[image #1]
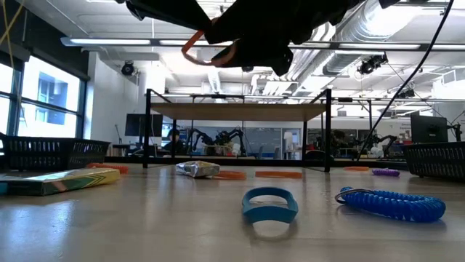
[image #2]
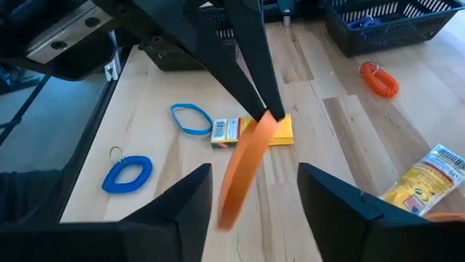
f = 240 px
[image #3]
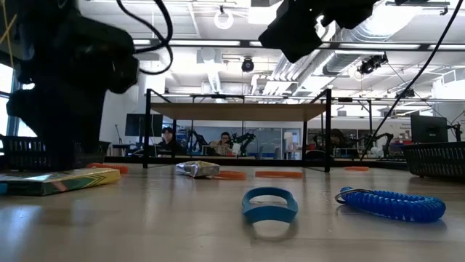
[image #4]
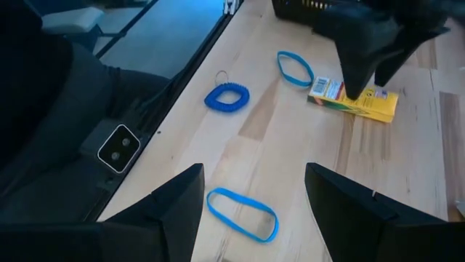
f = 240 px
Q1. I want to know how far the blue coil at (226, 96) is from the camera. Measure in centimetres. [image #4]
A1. Close to 31.9 centimetres.

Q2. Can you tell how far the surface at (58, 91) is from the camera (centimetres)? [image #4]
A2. Its depth is about 48.0 centimetres.

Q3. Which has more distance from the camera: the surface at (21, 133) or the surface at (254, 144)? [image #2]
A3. That would be the surface at (21, 133).

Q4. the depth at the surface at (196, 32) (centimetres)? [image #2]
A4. About 8.6 centimetres from the camera.

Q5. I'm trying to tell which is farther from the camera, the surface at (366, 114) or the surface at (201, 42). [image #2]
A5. The surface at (366, 114) is the farther one.

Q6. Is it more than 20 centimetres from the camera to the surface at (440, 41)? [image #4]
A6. yes

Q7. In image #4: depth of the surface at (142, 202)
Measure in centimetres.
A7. Approximately 6.7 centimetres.

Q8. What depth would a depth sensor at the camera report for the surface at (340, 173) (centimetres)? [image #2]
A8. About 24.4 centimetres from the camera.

